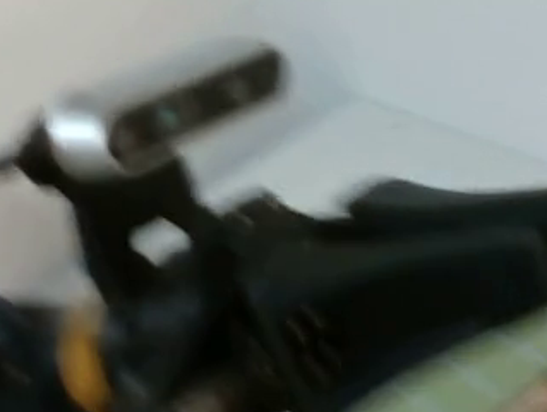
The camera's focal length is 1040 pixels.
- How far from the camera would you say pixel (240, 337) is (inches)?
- 10.5in
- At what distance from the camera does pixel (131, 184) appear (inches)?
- 11.7in
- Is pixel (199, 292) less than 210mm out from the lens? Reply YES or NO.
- NO
